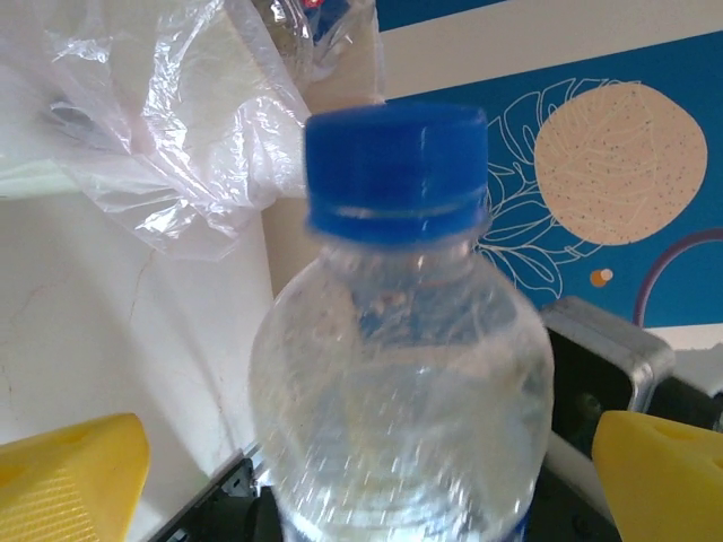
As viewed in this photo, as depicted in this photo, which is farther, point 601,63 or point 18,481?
point 601,63

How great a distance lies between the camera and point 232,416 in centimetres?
60.5

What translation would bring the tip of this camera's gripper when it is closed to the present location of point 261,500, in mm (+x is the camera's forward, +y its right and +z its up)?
(403, -115, -224)

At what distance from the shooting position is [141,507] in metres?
0.438

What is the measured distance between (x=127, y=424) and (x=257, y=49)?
0.099 m

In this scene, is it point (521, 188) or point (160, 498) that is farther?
point (521, 188)

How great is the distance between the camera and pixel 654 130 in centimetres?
63.5

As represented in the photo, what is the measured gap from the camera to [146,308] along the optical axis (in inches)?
18.62

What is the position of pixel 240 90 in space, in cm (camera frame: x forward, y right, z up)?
(12.8, -3.5, 5.2)

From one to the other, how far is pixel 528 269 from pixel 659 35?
1.227 ft

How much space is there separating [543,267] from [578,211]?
9.8cm

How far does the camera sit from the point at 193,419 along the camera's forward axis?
528 mm

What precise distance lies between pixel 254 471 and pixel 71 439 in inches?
24.11

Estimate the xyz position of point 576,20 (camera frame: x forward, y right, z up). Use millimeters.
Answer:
(651, 318, 370)

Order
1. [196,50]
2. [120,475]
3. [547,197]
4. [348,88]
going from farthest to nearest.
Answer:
[547,197], [348,88], [196,50], [120,475]

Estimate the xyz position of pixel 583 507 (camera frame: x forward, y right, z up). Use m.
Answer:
(0.153, 0.077, -0.083)

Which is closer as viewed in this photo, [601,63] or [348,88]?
[348,88]

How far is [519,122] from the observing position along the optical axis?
2.265 ft

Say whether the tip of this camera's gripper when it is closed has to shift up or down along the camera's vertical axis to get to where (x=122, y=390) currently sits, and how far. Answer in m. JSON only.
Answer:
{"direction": "down", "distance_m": 0.082}

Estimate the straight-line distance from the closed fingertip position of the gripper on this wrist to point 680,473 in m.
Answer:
0.054

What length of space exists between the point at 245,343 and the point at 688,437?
0.627 meters

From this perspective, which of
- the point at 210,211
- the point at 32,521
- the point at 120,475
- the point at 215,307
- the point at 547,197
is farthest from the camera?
the point at 547,197

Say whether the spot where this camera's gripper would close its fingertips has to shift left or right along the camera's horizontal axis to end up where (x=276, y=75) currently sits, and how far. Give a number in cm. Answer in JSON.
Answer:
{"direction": "left", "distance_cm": 2.7}

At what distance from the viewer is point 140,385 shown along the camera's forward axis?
1.492 feet

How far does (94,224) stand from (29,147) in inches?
12.29

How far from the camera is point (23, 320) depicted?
34.6cm

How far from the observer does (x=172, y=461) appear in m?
0.486
